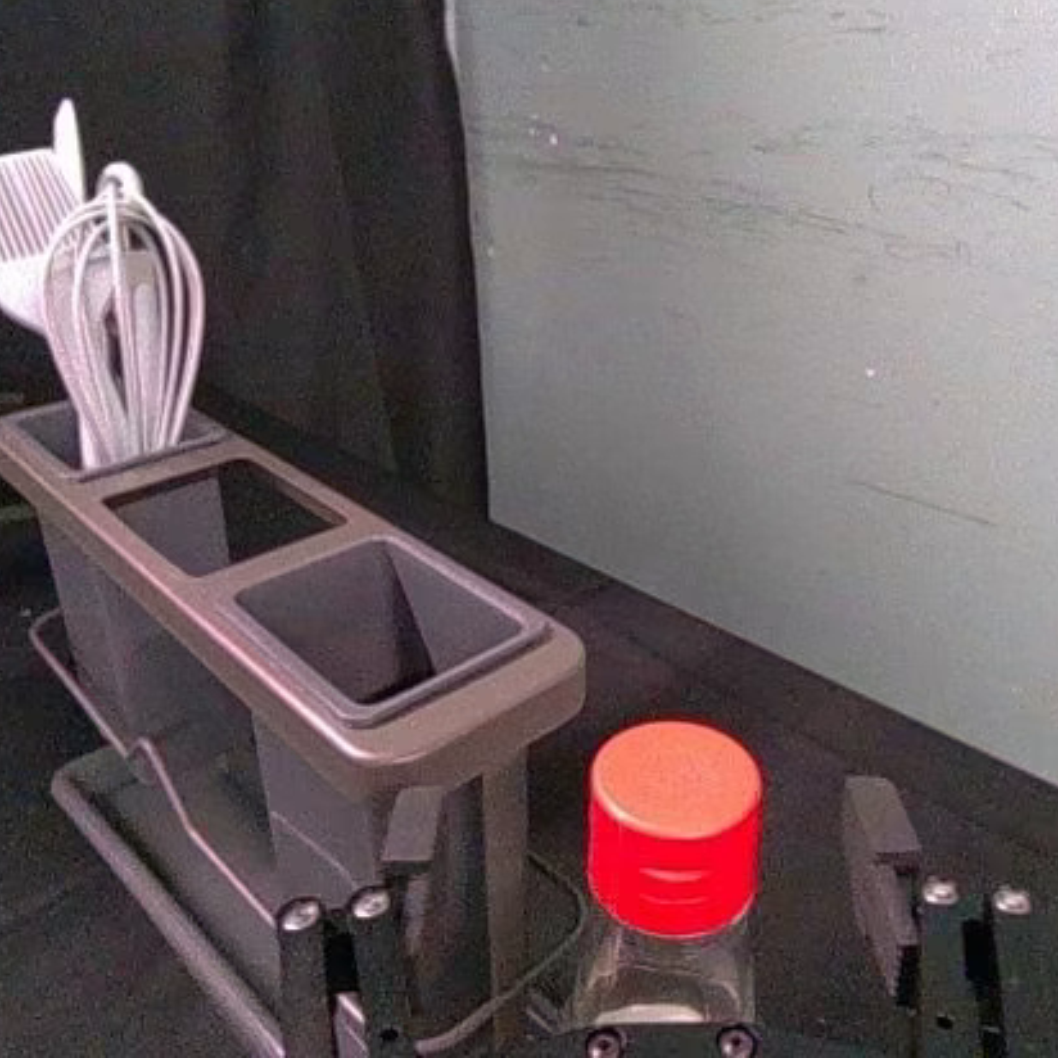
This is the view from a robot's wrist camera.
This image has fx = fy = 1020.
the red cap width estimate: 2.9 cm
